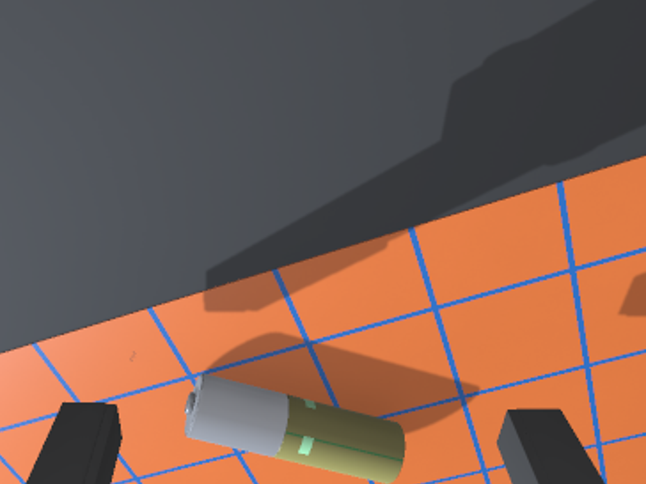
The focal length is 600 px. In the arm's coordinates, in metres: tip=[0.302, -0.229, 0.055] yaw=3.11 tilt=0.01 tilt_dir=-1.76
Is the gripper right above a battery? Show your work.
Battery: at (293, 429)
Where the gripper would land: (305, 354)
Gap right in the picture ~ -0.003 m
Gap up in the picture ~ -0.011 m
Picture right, in the arm's axes = (cos(yaw), sin(yaw)) = (cos(3.11), sin(3.11)) = (-1.000, 0.032)
Picture up, in the arm's axes = (-sin(yaw), cos(yaw)) = (-0.032, -1.000)
Move = gap right * picture right + gap up * picture up = -0.003 * (-1.000, 0.032) + (-0.011) * (-0.032, -1.000) = (0.003, 0.011) m
New position = tip + move = (0.302, -0.229) + (0.003, 0.011) = (0.305, -0.218) m
Length of the move = sqrt(0.003**2 + 0.011**2) = 0.011 m
Lined up (within 0.02 m)? 0.011 < 0.02, so yes
